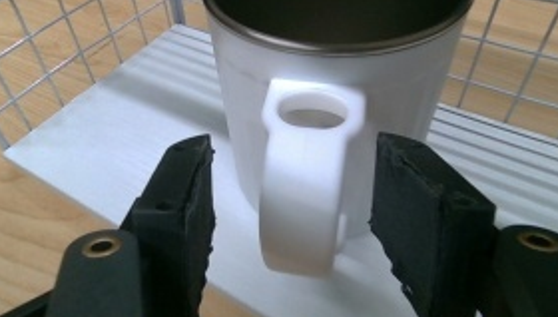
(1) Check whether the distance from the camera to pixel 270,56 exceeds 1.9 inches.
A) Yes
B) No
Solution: A
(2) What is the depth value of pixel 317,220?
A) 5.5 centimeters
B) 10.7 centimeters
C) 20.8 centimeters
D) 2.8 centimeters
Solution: B
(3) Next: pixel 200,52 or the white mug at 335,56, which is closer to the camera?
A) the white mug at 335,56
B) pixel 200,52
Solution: A
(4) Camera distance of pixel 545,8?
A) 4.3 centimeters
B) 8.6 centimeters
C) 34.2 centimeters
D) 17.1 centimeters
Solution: C
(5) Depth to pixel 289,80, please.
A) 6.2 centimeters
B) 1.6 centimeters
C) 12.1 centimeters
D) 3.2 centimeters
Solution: C
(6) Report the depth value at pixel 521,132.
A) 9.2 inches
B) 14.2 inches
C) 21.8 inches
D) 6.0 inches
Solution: A
